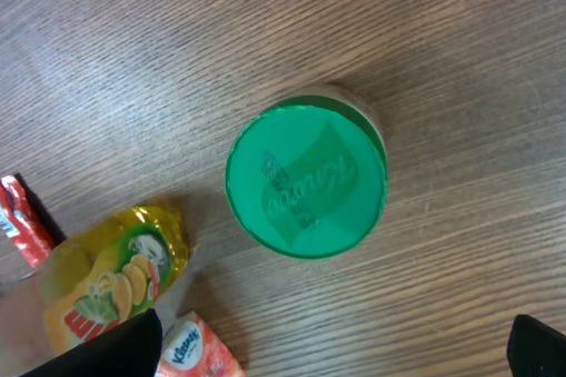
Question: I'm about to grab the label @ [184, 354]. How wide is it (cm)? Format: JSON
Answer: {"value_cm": 2.2}

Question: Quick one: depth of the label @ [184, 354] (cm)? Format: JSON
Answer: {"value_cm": 25.0}

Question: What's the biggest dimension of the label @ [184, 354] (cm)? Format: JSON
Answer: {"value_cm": 3.2}

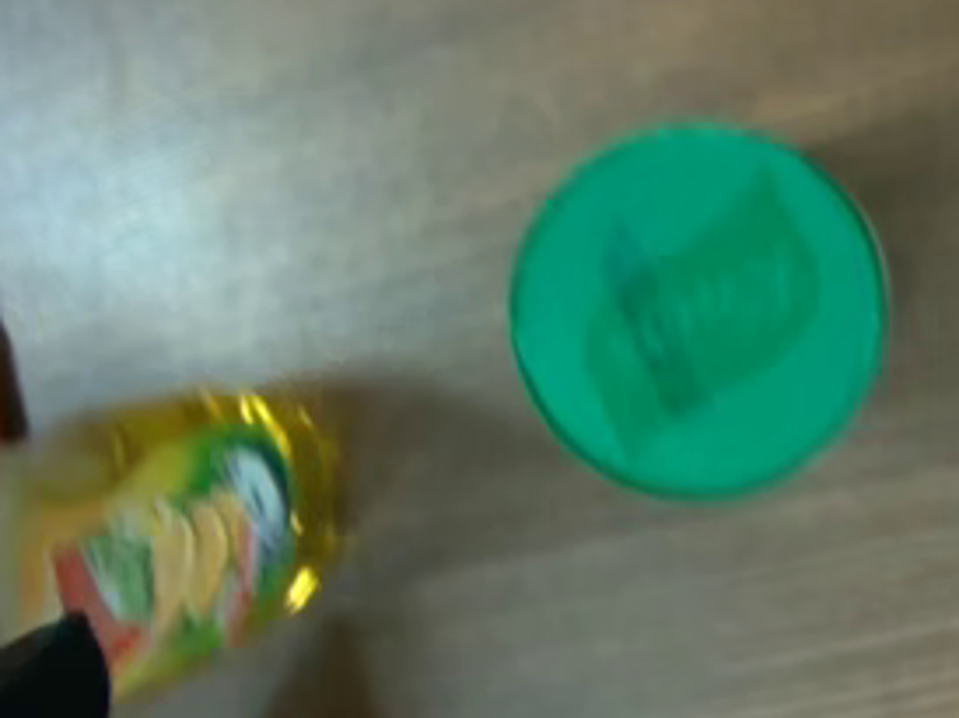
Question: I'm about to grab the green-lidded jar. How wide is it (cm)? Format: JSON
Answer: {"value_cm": 6.5}

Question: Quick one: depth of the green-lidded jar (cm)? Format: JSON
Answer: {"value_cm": 19.5}

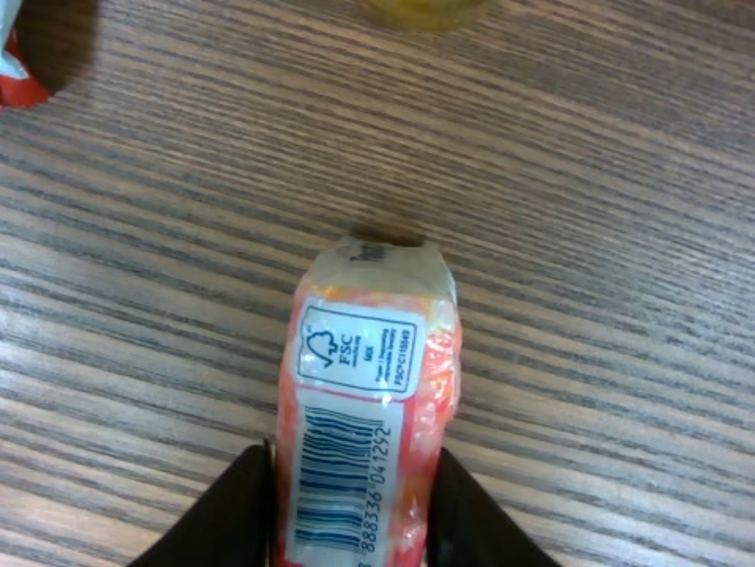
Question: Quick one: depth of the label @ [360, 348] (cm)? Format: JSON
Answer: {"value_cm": 7.7}

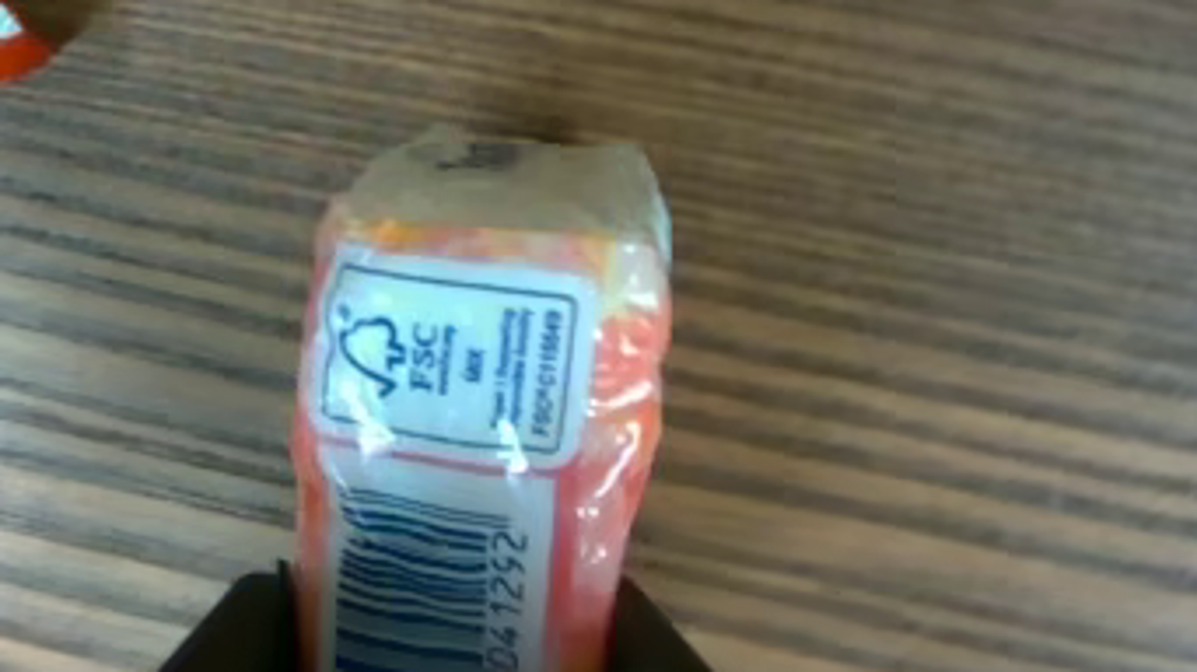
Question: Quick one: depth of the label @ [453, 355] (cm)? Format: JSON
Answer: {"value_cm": 7.5}

